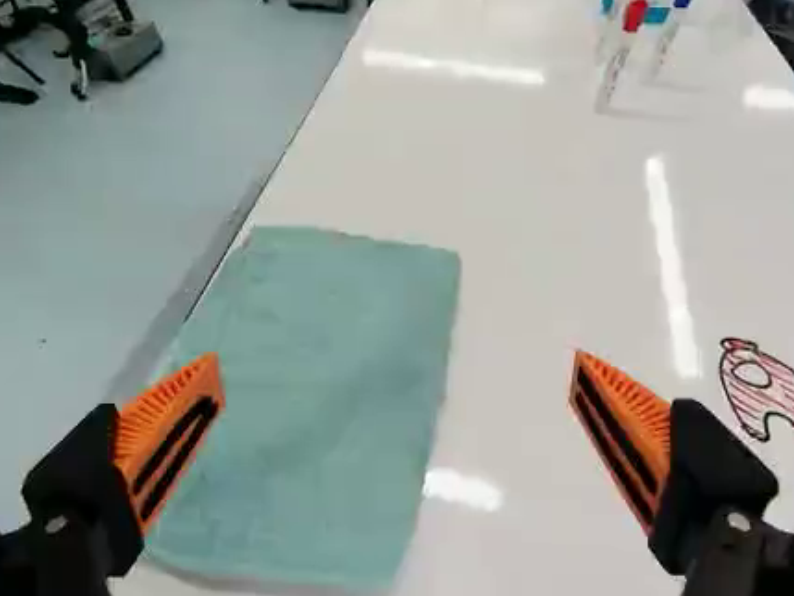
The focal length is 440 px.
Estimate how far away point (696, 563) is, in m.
0.095
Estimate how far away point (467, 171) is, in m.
0.445
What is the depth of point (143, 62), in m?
2.204
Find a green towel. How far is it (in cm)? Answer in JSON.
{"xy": [328, 387], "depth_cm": 28.9}
